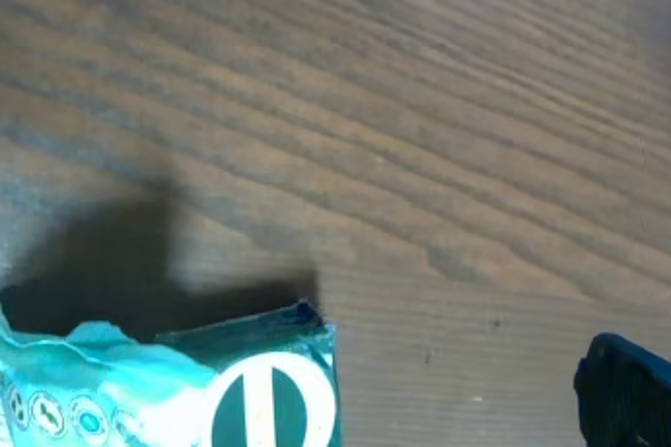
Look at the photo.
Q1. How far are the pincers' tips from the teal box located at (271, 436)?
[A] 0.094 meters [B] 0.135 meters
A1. B

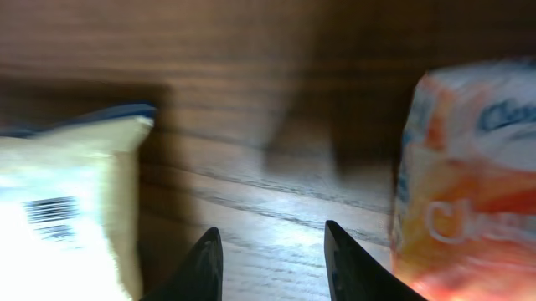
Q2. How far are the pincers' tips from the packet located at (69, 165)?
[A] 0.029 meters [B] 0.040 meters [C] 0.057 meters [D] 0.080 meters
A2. D

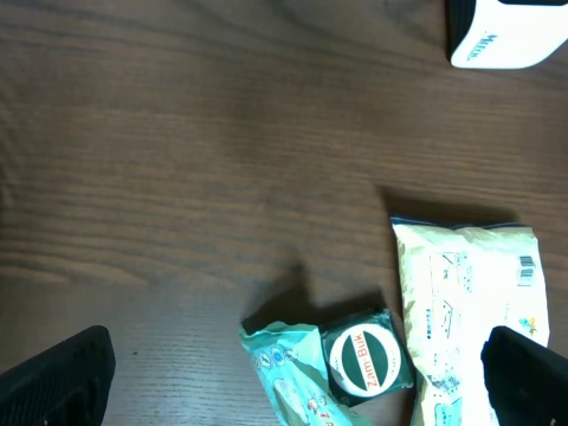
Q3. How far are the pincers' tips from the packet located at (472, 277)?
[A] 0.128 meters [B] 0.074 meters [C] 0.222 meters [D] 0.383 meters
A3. C

